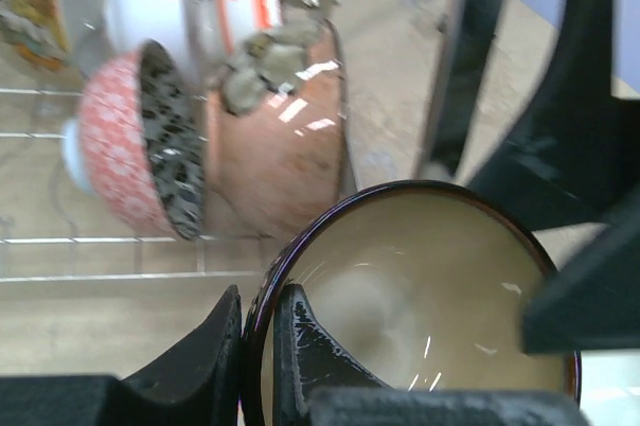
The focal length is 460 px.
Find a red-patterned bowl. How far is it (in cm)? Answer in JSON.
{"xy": [135, 144], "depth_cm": 21.4}
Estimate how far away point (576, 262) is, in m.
0.111
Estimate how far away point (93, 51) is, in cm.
29.9
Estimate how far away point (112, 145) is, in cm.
21.7
